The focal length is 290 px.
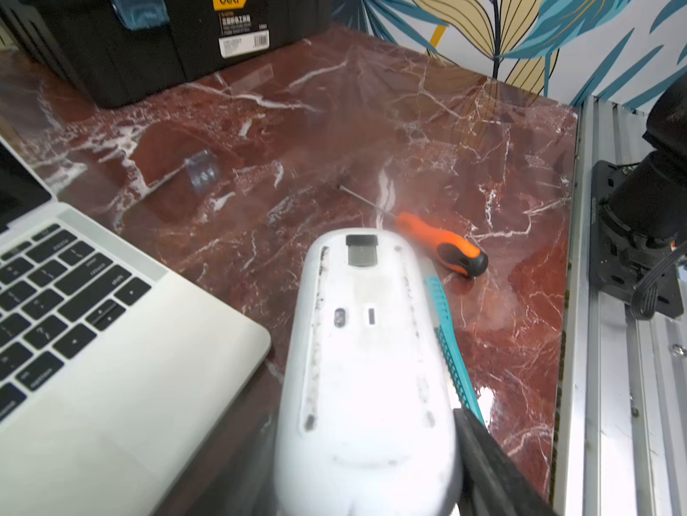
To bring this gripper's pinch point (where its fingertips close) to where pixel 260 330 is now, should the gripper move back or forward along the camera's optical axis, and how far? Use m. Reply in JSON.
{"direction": "forward", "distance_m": 0.101}

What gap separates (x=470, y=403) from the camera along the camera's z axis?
174mm

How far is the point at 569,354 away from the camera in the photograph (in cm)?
20.7

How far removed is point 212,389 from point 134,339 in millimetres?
60

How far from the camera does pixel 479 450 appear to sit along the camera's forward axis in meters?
0.073

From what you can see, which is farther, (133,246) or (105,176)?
(105,176)

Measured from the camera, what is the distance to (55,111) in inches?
13.08

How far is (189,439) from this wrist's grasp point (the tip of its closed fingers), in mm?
118

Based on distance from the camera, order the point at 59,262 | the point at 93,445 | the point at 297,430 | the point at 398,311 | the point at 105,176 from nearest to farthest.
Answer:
the point at 297,430, the point at 398,311, the point at 93,445, the point at 59,262, the point at 105,176

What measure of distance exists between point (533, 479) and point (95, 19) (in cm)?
48.9

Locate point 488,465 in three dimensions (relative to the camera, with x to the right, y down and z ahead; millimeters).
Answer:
(36, 48, 68)

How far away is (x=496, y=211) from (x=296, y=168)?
213mm

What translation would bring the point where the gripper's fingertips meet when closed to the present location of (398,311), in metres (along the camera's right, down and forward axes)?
(0.013, -0.031, 0.010)

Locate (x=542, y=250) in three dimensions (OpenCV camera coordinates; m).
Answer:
(0.194, -0.007, 0.264)

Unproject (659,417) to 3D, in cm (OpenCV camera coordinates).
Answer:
(21.9, 10.3, 18.2)

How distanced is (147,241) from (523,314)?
30.8 centimetres

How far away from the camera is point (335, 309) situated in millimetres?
106

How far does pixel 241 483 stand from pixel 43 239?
0.260 metres

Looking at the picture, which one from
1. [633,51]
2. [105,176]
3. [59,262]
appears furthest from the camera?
[633,51]

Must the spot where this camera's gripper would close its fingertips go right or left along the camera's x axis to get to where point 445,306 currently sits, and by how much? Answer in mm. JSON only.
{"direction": "right", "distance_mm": 69}

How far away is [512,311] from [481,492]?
18.7 centimetres

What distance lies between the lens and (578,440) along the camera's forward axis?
17.4 cm

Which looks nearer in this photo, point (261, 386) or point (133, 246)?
point (261, 386)

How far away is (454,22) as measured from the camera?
1.668 ft

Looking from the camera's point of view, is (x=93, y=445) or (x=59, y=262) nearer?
(x=93, y=445)

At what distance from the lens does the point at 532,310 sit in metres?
0.226

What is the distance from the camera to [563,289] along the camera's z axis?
0.240 m
